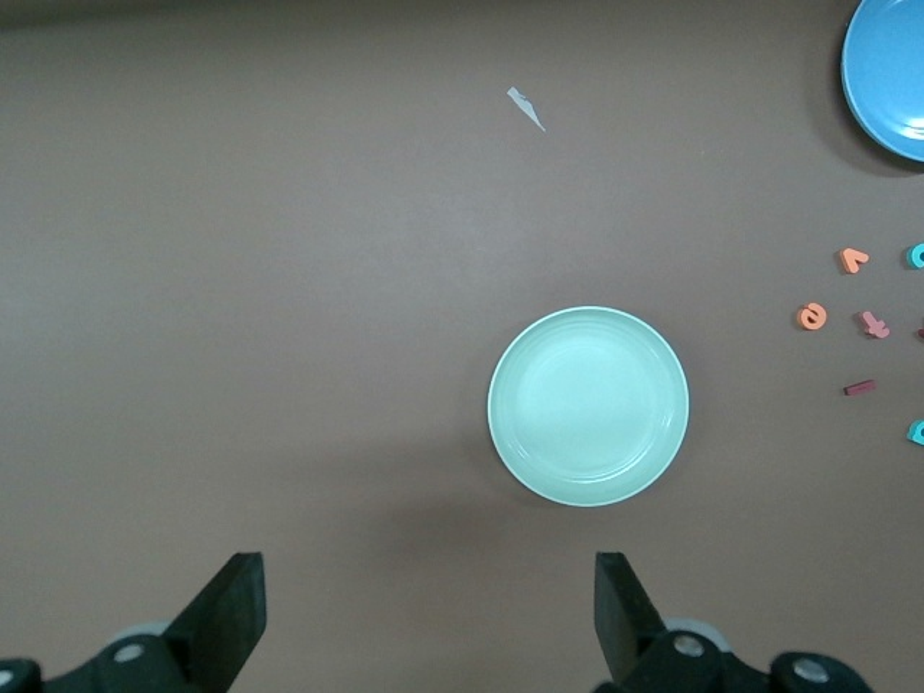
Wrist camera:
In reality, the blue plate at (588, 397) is 196 mm wide.
